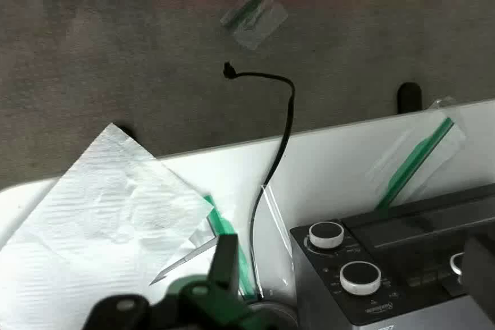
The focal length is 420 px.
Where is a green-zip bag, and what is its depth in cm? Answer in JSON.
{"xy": [414, 164], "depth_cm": 59.6}
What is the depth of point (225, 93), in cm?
125.1
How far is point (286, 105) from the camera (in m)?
1.323
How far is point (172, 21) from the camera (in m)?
1.142
